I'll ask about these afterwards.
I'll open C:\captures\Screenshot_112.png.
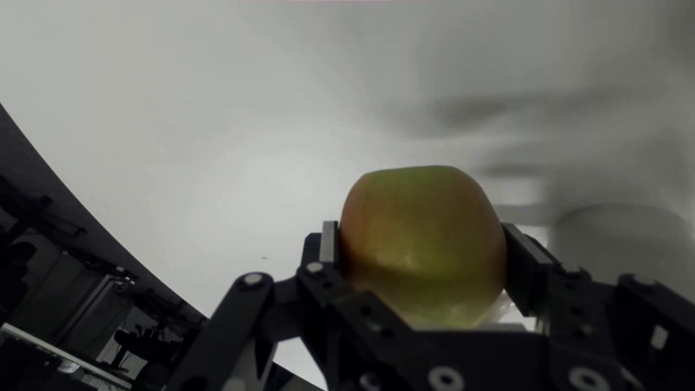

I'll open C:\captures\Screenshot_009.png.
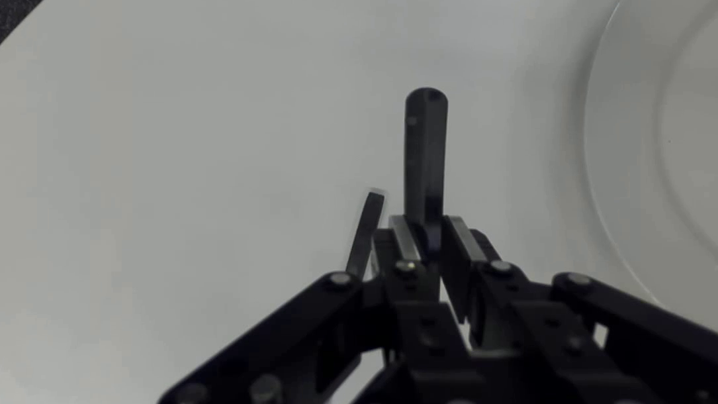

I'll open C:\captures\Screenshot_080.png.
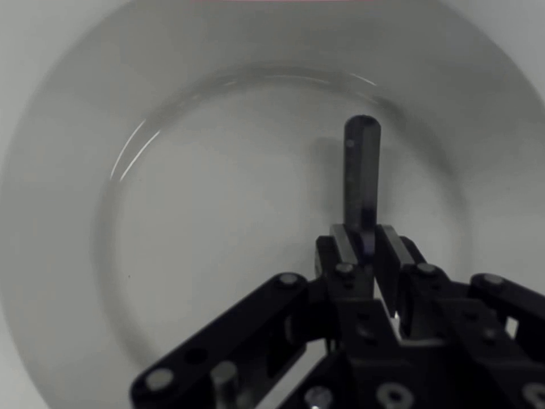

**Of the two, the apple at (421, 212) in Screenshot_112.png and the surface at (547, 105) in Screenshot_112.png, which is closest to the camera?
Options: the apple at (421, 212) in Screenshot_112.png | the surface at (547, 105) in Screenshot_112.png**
the apple at (421, 212) in Screenshot_112.png

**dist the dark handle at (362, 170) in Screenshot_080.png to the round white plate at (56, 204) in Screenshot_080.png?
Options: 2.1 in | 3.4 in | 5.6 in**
5.6 in

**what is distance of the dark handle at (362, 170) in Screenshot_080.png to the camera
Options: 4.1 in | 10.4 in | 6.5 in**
6.5 in

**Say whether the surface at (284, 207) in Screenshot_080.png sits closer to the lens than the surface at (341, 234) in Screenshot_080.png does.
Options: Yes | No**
No

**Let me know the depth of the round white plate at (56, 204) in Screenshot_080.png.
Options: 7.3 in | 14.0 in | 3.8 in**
7.3 in

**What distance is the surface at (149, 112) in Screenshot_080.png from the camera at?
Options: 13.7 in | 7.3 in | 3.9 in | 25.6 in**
7.3 in

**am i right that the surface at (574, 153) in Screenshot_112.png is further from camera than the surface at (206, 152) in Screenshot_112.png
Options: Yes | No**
No

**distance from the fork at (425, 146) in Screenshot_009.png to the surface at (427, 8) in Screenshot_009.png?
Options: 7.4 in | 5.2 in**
5.2 in

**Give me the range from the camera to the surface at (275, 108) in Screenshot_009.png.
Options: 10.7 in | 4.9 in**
10.7 in

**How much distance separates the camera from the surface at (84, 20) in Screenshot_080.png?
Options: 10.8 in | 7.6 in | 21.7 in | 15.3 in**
7.6 in

